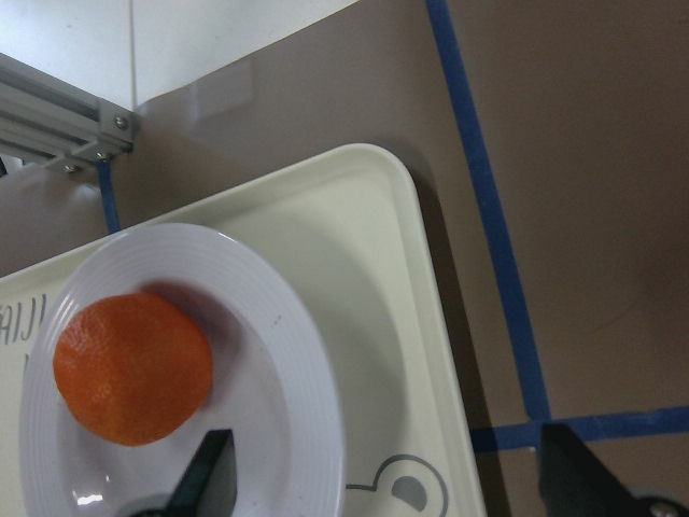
How far are you from the plate at (273, 392)? Measure from the fingertips. (in centimeters)

About 12.1 cm.

